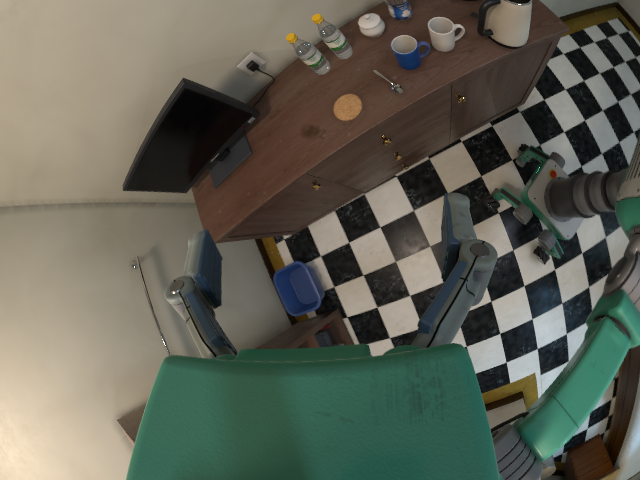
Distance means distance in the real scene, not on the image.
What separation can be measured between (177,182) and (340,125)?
0.73 metres

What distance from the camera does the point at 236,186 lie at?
0.97 meters

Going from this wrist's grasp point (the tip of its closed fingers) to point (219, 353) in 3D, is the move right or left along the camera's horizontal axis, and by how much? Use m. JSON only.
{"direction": "left", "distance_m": 0.035}

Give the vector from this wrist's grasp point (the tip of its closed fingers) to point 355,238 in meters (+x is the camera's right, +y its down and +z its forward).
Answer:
(0.230, -0.003, 1.458)

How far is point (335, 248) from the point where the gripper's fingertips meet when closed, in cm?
153.7

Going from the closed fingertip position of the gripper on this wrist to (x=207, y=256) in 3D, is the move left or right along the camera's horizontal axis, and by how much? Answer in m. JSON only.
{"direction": "left", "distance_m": 0.058}

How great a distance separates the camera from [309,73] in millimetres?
765

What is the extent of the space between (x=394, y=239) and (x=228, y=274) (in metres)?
1.10

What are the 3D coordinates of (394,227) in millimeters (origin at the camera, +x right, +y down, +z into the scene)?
(459, -77, 1456)

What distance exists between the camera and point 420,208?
1.37 m

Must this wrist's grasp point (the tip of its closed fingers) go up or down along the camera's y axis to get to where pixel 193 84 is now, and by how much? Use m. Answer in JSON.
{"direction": "up", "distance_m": 0.437}

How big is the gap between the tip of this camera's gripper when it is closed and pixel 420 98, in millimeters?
698

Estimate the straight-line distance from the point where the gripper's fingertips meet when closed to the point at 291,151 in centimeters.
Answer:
77.0

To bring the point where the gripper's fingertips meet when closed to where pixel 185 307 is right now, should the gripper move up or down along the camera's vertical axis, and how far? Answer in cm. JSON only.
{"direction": "down", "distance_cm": 3.2}

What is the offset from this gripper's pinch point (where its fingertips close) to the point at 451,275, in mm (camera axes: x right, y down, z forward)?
(41, 18, -57)

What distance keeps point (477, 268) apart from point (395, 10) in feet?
3.02

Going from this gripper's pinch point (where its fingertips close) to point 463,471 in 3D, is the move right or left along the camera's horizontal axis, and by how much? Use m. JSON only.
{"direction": "right", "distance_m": 0.020}

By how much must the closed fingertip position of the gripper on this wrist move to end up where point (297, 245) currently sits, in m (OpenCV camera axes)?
(-0.168, 0.047, 1.677)

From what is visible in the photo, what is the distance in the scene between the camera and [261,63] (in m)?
0.74

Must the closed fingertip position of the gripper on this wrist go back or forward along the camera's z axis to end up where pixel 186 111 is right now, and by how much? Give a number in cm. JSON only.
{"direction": "forward", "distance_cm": 47.8}
